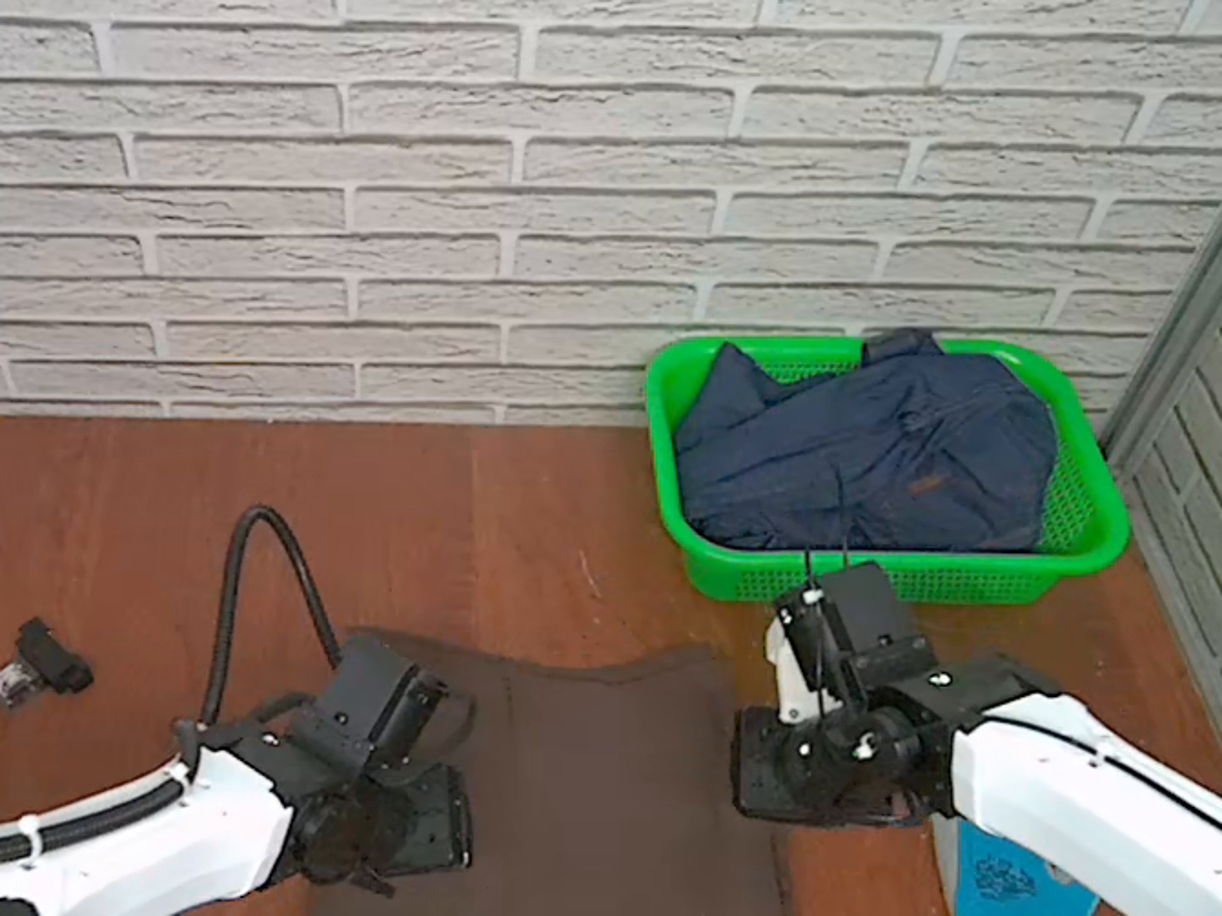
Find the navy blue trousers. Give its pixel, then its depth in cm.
(918, 450), 112.9 cm
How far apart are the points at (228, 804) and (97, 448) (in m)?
0.699
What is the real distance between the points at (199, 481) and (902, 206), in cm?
66.0
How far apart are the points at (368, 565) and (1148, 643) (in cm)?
66.5
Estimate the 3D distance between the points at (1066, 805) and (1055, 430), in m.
0.662
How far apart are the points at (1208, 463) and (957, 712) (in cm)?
70.6
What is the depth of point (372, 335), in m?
1.192
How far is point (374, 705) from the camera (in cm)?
72.3
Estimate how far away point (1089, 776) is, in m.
0.577
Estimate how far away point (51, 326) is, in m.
1.194
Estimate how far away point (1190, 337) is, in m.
1.162
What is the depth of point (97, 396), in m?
1.251
